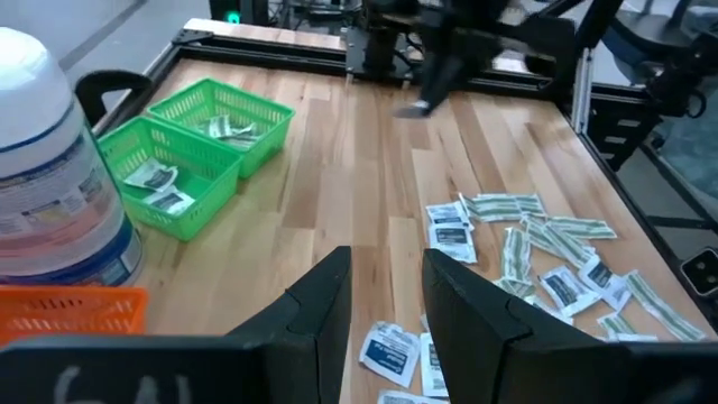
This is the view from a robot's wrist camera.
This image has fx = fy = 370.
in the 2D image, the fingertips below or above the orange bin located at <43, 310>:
above
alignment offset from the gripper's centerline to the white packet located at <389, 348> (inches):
right: 0.6 and down: 7.4
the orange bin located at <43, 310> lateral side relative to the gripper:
left
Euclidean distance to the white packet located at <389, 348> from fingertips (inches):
10.2
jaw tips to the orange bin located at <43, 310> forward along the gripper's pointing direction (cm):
15.0
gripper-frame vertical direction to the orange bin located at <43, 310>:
down
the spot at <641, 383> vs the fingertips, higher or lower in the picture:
lower
